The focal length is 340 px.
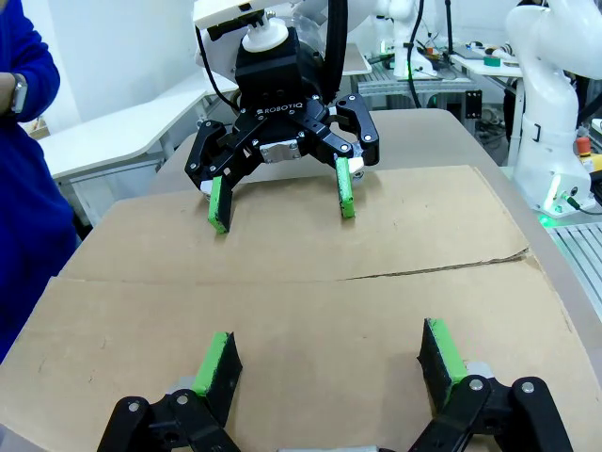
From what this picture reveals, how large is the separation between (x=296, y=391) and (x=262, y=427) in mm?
23

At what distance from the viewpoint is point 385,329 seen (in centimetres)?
17.0

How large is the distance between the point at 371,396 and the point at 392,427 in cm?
1.8

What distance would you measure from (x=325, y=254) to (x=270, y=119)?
0.127 metres

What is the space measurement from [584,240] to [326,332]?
61.3 cm

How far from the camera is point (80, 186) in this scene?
154.4 centimetres

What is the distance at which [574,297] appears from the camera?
0.861 feet

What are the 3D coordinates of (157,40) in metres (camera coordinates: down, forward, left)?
(-1.509, 2.049, 1.116)

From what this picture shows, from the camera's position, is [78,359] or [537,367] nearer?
[537,367]

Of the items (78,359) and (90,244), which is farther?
(90,244)

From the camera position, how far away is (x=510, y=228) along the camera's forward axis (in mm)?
219

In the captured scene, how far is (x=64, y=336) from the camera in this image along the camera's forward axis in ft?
0.605

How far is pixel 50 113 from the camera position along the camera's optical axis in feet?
4.550

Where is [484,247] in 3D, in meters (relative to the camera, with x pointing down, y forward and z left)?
(0.003, 0.207, -0.119)

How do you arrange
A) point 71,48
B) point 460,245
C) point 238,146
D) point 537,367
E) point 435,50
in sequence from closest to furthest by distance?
point 537,367 < point 460,245 < point 238,146 < point 71,48 < point 435,50

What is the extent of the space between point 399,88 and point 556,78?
3.515 ft

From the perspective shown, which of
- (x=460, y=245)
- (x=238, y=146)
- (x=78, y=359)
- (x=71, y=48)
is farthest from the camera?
(x=71, y=48)

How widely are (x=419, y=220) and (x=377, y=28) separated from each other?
7.331 feet

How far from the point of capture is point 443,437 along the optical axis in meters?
0.074

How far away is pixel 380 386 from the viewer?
0.470 feet

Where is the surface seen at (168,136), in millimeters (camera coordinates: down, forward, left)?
(-302, 877, 393)

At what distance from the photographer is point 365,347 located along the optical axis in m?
0.162
